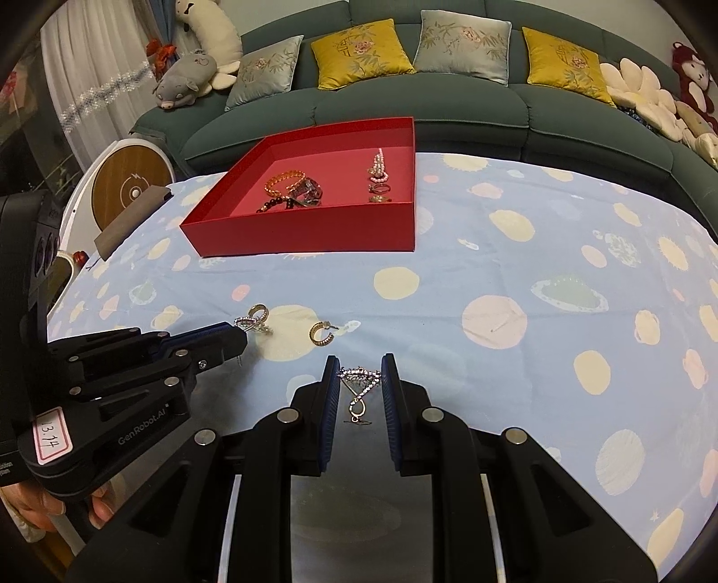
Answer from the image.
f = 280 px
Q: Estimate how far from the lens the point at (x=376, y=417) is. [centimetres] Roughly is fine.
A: 15 centimetres.
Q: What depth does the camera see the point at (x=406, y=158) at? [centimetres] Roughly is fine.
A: 34 centimetres.
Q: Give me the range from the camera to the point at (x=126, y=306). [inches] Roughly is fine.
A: 10 inches.
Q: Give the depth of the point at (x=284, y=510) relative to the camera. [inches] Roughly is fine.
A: 2 inches.
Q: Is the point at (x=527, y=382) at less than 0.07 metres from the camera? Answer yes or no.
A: No.
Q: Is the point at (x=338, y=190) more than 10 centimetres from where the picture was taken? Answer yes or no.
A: Yes.
